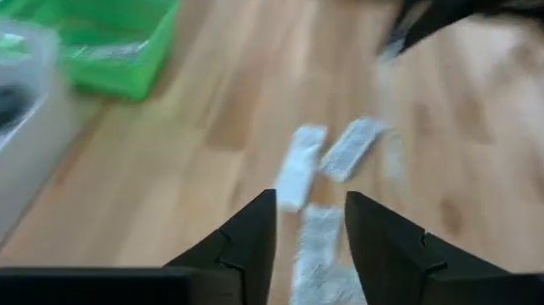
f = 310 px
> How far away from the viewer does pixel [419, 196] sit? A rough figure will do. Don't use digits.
Twenty-eight centimetres.
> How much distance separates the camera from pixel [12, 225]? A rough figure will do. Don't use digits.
Twenty-three centimetres.
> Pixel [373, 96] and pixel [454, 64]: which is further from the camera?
Pixel [454, 64].
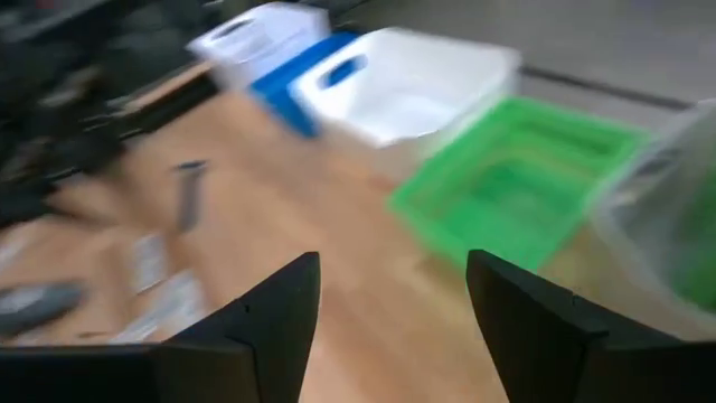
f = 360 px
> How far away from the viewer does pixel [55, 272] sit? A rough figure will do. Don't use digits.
Forty-two centimetres.
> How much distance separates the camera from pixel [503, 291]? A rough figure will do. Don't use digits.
Eight centimetres.
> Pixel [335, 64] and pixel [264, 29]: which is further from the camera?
Pixel [264, 29].
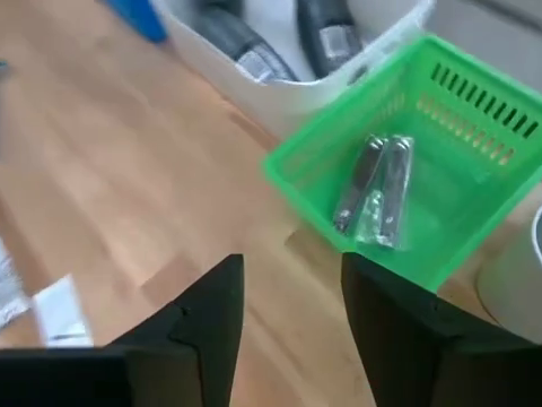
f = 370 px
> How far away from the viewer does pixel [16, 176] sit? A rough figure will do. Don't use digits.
Twenty-nine centimetres.
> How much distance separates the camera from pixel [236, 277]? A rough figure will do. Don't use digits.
Nine centimetres.
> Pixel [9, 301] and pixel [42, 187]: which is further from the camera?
Pixel [42, 187].
